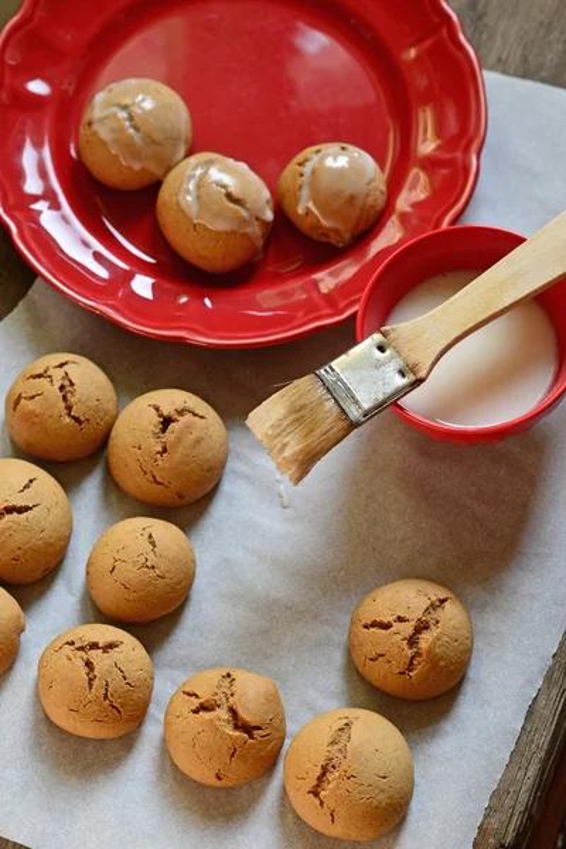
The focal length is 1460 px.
estimated width of the round cookie @ (350, 774): 4.7 centimeters
width of the metal ferrule of brush @ (367, 378) in scene: 2.9 centimeters
the brush bristle @ (299, 426) span across: 3.0 centimeters
camera depth of the metal ferrule of brush @ (367, 378): 52.9 centimeters
